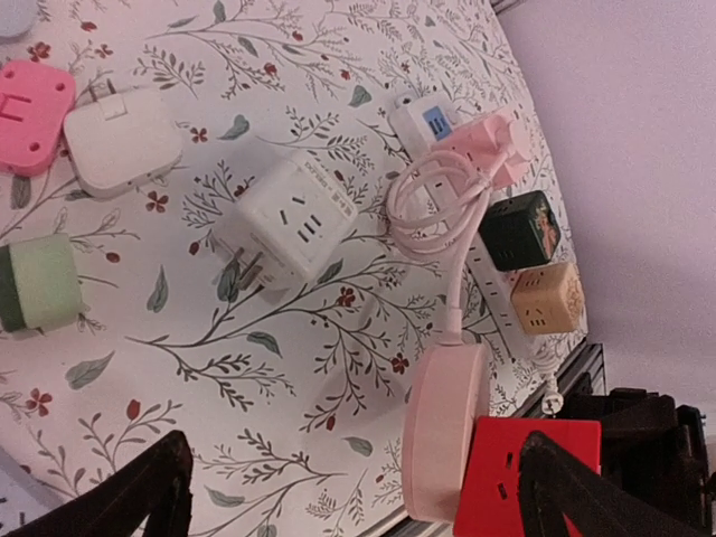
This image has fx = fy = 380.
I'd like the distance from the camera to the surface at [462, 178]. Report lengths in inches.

~11.1 inches.

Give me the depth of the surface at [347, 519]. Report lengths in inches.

~9.5 inches.

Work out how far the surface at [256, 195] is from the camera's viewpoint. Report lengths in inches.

~7.3 inches.

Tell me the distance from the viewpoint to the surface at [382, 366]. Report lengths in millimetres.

~288 millimetres.

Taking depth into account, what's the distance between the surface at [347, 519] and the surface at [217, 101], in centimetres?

~31.7 centimetres.

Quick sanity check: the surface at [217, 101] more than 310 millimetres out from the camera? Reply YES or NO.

NO.

